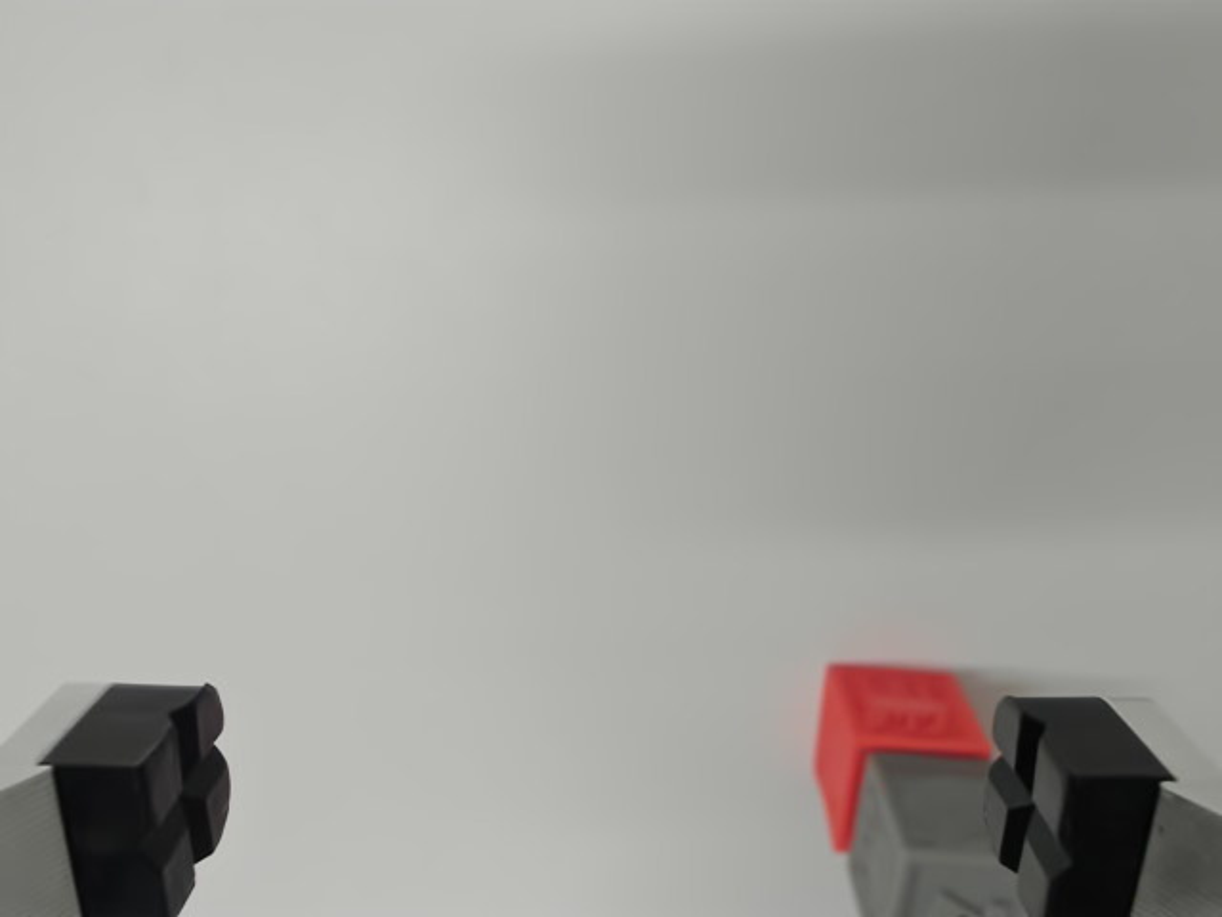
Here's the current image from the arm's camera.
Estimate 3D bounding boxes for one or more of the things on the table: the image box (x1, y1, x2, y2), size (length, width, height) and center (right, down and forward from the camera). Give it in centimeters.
1. red cube: [813, 665, 991, 850]; [7.3, 4.1, 5.1]; [10.9, 11.0, 39.9] cm

